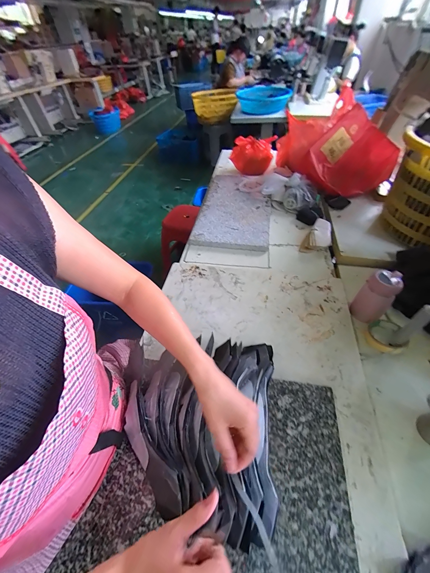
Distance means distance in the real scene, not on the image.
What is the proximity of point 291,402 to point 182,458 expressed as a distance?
230 millimetres

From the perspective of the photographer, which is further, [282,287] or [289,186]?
[289,186]

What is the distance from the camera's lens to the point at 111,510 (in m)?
0.380

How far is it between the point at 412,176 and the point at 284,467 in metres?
0.835

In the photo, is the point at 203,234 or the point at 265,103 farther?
the point at 265,103

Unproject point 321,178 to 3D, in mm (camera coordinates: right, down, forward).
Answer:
(464, -471, 1026)

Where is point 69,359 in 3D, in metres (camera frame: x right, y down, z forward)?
(-0.143, 0.072, 0.231)

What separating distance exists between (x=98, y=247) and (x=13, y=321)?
0.158 metres

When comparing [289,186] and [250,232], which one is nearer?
[250,232]

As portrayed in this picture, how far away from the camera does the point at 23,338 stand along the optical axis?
0.695 ft

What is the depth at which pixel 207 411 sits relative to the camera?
330 mm

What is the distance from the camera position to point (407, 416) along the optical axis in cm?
47.7

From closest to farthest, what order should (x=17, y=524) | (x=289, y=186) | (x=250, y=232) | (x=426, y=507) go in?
(x=17, y=524) < (x=426, y=507) < (x=250, y=232) < (x=289, y=186)

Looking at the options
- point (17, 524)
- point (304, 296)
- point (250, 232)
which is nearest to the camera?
point (17, 524)

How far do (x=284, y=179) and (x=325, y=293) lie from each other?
0.612 metres

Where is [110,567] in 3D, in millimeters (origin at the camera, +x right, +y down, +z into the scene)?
(-114, 305, 255)

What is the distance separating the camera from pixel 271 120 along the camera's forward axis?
7.045 feet

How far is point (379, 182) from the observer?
0.965m

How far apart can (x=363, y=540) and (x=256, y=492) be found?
0.176 metres

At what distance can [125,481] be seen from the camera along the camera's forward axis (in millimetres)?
403

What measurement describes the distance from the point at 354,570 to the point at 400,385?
32.7cm

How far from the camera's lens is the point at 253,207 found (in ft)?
3.338

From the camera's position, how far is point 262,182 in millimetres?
1152
